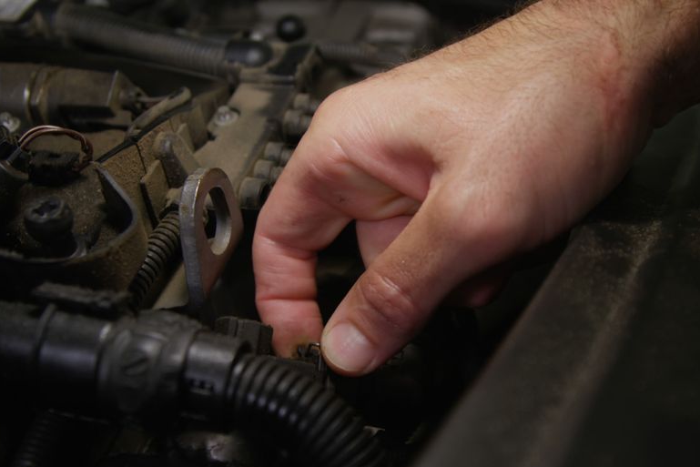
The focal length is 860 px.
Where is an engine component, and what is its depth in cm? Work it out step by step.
Pixel: (196, 230)
Edges: (199, 307), (212, 169)
Size in pixels = √((212 - 199)² + (307 - 169)²) = 139 px
True size ≈ 4.6 cm
Distance from the camera = focal length · true size / size in pixels = 860 · 4.6 / 139 = 28.5 cm
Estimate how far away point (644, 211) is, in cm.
28.6
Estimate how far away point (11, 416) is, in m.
0.243
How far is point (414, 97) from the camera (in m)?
0.287
